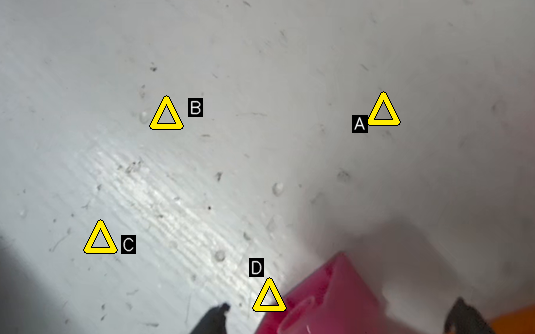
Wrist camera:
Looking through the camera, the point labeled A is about 11.5 centimetres away.
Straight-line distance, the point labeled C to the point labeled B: 4.6 centimetres.
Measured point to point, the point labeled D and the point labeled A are 6.7 centimetres apart.
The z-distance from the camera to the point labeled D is 13.8 centimetres.
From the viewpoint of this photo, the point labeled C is 15.3 centimetres away.
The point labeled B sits 13.8 centimetres from the camera.
